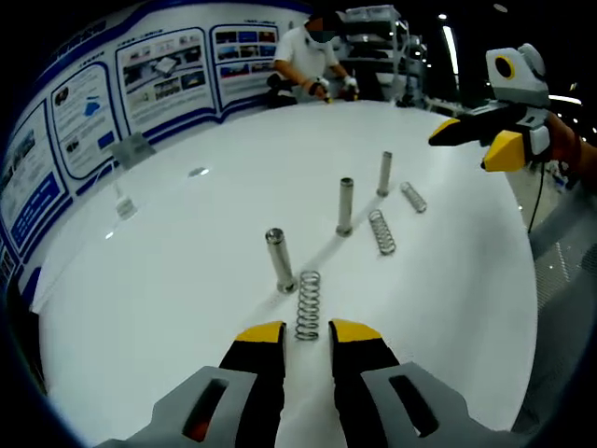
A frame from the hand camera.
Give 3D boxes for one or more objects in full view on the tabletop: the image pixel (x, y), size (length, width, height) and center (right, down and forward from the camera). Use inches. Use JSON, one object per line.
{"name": "metal pin", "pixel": [274, 237], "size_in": [0.5, 0.4, 2.3], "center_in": [-0.4, 1.2, 5.3]}

